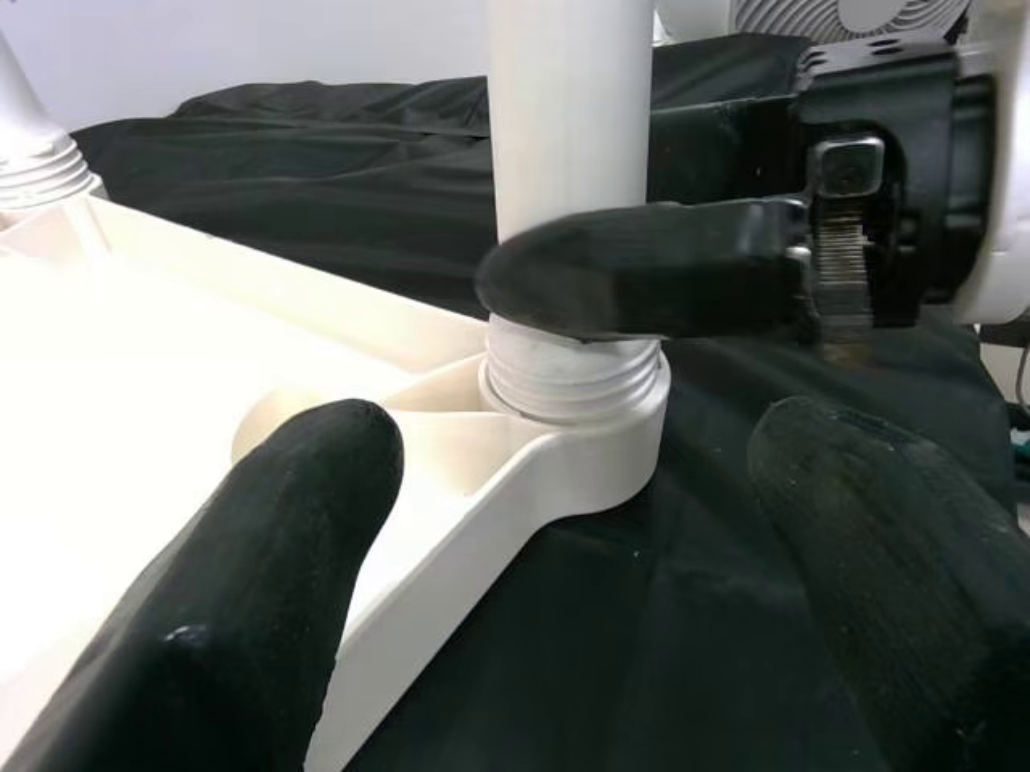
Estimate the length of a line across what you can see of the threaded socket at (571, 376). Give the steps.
Actual size ≈ 4.8 cm
Opposite edges: (481, 363), (653, 389)
Apparent size = √((653 - 481)² + (389 - 363)²) = 174 px
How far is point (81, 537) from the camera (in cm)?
20.5
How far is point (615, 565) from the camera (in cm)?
18.9
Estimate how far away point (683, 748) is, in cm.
14.8
